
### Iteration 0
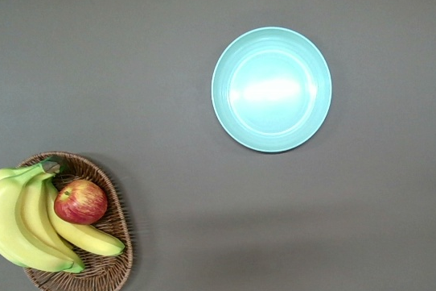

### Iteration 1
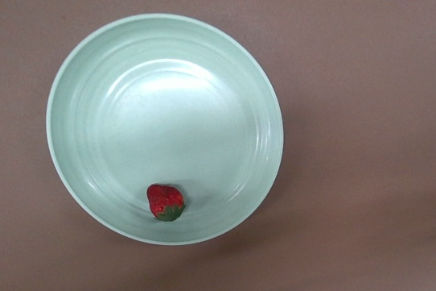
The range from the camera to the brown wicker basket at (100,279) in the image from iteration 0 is 58 cm.
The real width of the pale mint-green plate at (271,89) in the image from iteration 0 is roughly 20 cm.
